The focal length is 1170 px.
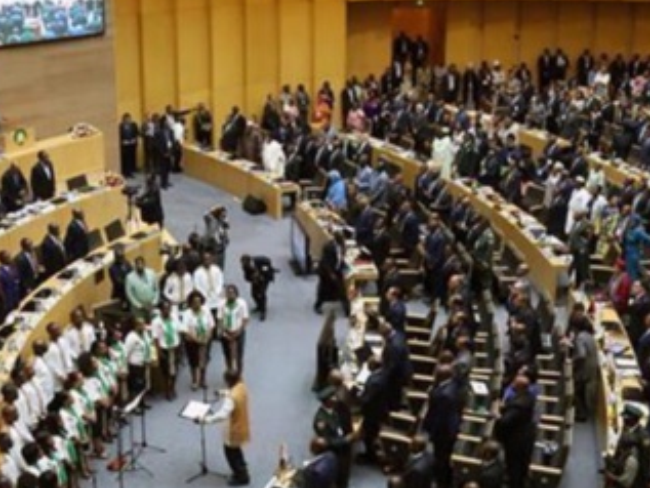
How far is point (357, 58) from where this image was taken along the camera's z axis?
30.0 m

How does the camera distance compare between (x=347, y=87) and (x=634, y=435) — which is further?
(x=347, y=87)

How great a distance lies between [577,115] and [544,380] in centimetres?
1080

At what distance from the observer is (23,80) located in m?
20.7

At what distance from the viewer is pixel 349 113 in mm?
24695

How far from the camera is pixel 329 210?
1865 cm

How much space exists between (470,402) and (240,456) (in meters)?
2.67

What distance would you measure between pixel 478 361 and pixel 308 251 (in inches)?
186

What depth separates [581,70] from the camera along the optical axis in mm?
29223

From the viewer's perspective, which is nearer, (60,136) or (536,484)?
(536,484)

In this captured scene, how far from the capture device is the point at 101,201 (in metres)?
17.7

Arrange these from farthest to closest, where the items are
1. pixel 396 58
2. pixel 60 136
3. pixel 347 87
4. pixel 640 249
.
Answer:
1. pixel 396 58
2. pixel 347 87
3. pixel 60 136
4. pixel 640 249

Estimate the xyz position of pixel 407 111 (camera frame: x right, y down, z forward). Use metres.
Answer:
(1.63, -2.64, 23.54)

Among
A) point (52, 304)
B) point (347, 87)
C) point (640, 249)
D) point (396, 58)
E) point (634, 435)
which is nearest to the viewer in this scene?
point (634, 435)

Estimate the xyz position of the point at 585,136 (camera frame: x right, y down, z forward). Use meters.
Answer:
(4.93, -2.05, 22.57)

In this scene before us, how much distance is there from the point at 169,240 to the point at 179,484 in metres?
6.74

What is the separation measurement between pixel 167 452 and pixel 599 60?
21000 millimetres

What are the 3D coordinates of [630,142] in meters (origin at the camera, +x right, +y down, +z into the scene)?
(5.53, -1.85, 21.63)

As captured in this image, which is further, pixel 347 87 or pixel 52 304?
pixel 347 87

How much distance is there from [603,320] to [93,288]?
6.37m

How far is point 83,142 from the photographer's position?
820 inches

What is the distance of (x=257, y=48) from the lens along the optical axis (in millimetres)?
27540

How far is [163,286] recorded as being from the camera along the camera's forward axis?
14563 millimetres
